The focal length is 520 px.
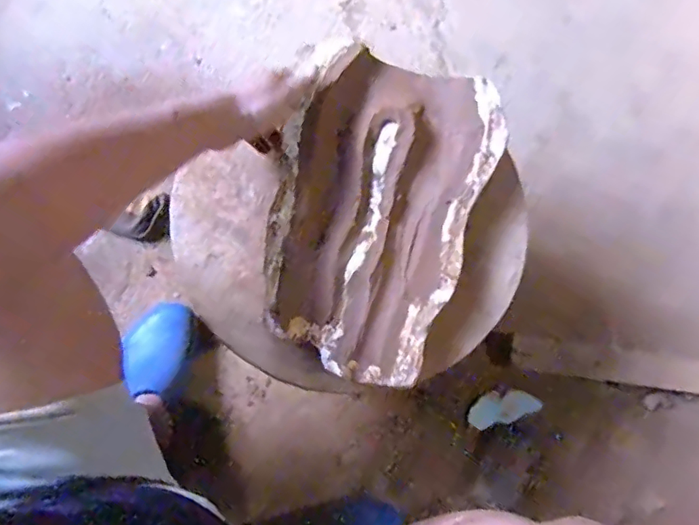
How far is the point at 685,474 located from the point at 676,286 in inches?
11.38

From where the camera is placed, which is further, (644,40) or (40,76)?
(644,40)

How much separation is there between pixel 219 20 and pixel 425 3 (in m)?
0.401

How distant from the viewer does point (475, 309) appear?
598 mm

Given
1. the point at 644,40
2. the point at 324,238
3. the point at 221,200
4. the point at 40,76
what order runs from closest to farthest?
the point at 324,238 → the point at 221,200 → the point at 40,76 → the point at 644,40

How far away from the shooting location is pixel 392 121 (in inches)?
22.29

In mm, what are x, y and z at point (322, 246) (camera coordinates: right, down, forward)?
(-29, -17, 527)

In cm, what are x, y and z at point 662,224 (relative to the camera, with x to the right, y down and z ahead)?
(52.4, -6.8, 94.1)

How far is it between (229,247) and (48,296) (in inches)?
7.44

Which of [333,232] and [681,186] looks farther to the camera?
[681,186]

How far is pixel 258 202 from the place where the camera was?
1.909ft

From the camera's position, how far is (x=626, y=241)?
929mm

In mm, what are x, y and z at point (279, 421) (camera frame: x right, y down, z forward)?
(-113, 244, 820)

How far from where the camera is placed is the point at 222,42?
0.960m

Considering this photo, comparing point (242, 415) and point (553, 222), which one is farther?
point (553, 222)

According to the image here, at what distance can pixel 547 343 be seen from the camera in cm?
88.7

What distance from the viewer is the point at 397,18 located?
990mm

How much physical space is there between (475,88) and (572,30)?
1.754 ft

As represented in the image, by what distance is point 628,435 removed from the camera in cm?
83.9

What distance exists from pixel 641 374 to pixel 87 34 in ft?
3.750

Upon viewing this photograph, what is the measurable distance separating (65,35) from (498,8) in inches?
32.80

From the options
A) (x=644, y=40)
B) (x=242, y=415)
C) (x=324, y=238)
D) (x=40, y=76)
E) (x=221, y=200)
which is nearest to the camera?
(x=324, y=238)

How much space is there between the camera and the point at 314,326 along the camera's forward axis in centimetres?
52.0
